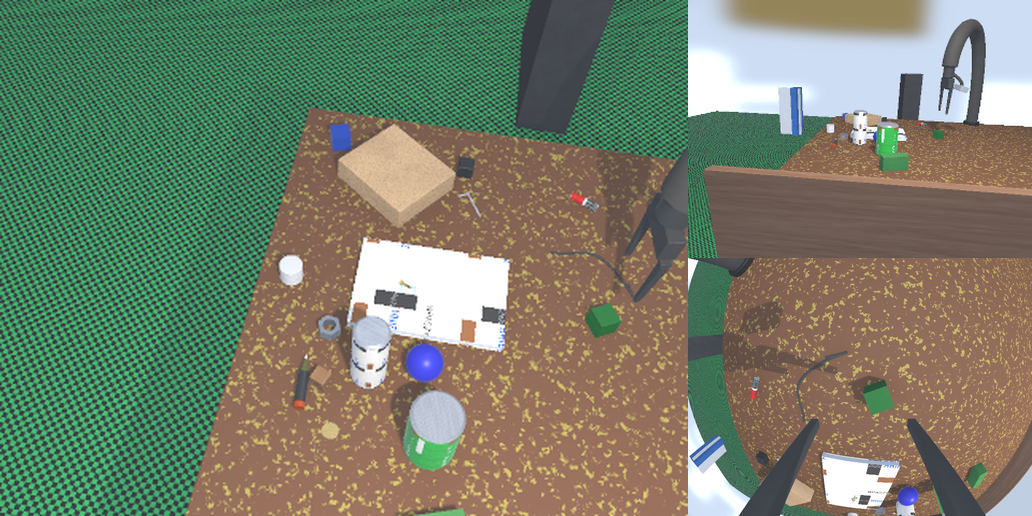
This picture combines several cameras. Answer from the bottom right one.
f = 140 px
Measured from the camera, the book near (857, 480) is two hundred seventy-six millimetres away.
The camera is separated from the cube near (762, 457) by two hundred seventy-nine millimetres.
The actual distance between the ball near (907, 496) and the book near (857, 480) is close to one hundred thirty-five millimetres.
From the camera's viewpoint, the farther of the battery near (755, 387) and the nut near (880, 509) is the nut.
